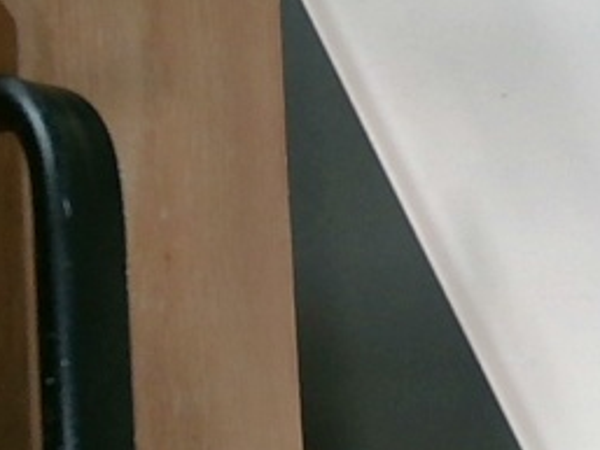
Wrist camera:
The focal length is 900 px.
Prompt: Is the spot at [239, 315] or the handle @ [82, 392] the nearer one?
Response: That's the handle @ [82, 392].

